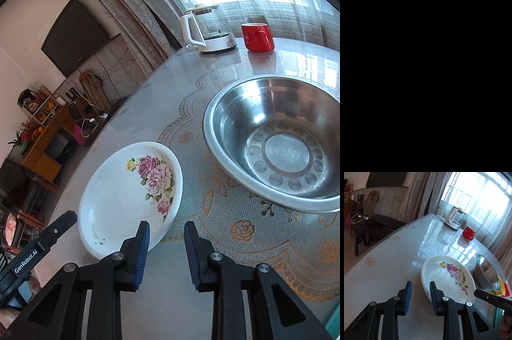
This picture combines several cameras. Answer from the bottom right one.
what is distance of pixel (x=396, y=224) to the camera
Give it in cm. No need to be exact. Pixel (x=396, y=224) sits about 101 centimetres away.
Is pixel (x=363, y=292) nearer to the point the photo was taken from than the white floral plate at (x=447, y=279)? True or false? true
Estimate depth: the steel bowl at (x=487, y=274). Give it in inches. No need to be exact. Approximately 11 inches.
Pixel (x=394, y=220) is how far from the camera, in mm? It's about 1116 millimetres away.
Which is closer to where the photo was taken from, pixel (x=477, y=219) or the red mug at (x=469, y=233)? The red mug at (x=469, y=233).
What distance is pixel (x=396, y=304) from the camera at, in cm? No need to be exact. I'd say 6 centimetres.
